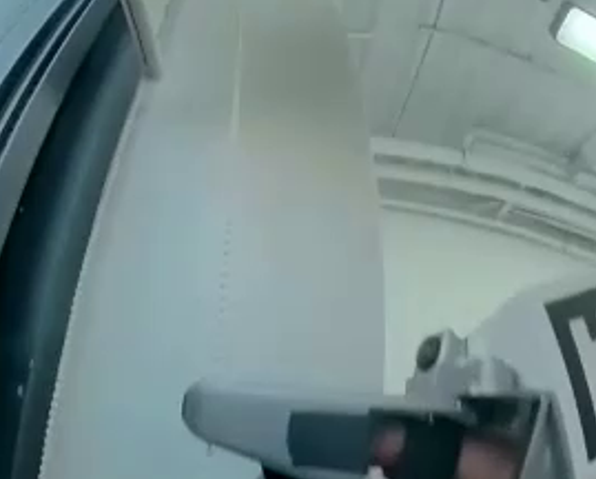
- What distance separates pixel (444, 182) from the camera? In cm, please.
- Maybe 206 centimeters.
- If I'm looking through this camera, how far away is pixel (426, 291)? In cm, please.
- Close to 201 centimeters.
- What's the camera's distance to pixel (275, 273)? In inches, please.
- Somewhere near 9 inches.
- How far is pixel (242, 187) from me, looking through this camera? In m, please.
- Its depth is about 0.28 meters.
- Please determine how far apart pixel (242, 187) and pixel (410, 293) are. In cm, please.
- About 187 centimeters, straight-line.
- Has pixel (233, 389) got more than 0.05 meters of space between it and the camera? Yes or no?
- yes
